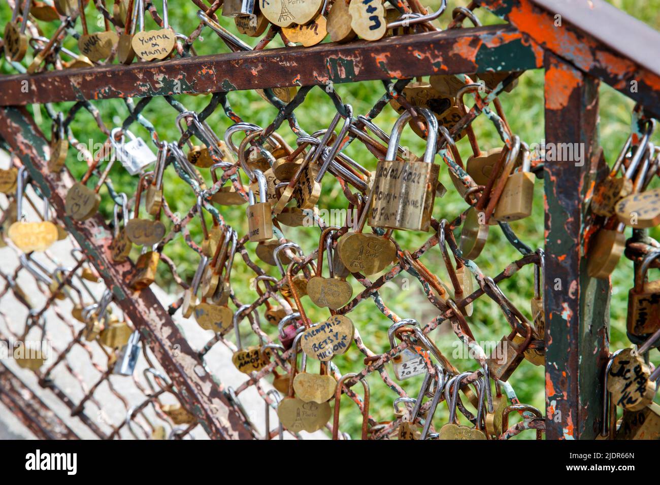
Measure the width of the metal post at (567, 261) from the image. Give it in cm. About 4.1 cm
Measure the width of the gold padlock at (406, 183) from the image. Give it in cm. About 4.0 cm
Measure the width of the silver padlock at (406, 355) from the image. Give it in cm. About 2.7 cm
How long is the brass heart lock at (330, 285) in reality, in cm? About 6.0 cm
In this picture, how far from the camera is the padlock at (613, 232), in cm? About 62.6 cm
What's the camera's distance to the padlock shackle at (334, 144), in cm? About 70.5 cm
